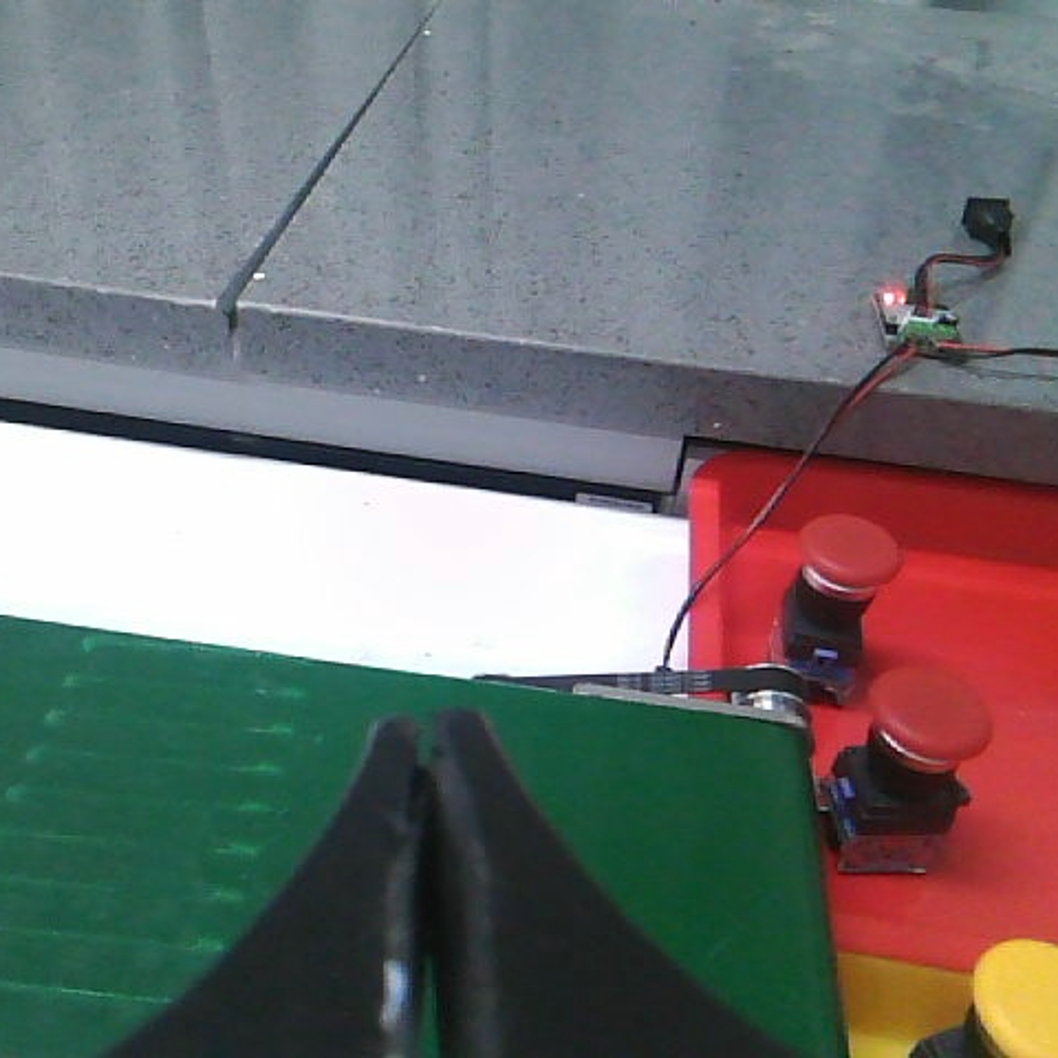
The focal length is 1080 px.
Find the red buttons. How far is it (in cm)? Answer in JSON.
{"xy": [851, 578], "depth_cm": 40.5}
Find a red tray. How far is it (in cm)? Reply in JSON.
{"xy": [1050, 598], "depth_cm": 50.3}
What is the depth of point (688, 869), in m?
0.318
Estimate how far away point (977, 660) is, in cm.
47.3
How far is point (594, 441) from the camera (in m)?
0.537
